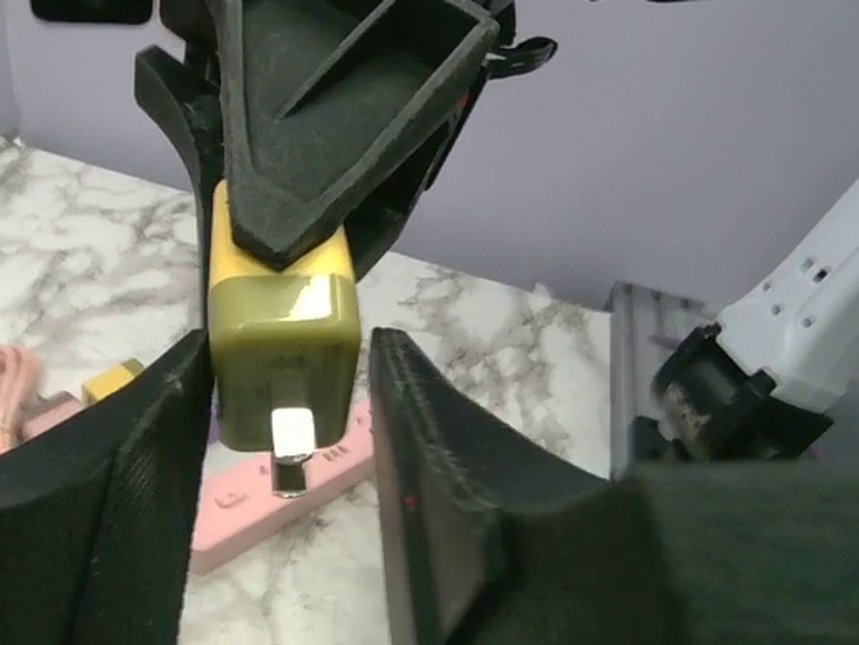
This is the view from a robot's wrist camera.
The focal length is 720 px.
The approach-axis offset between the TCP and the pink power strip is 7.7 cm.
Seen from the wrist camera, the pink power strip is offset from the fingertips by 4.2 cm left.
